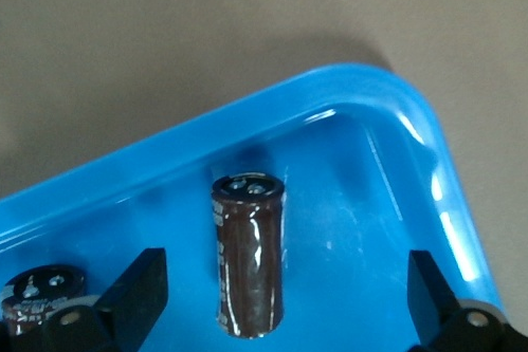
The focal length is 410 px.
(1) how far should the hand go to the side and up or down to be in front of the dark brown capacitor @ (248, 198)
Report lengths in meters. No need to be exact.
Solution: Translate 0.01 m left and 0.03 m up.
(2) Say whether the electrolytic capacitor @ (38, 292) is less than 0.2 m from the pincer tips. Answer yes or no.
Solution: Yes
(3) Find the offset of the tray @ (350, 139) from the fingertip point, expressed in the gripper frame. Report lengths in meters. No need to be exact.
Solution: Roughly 0.03 m right, 0.05 m up and 0.02 m forward.
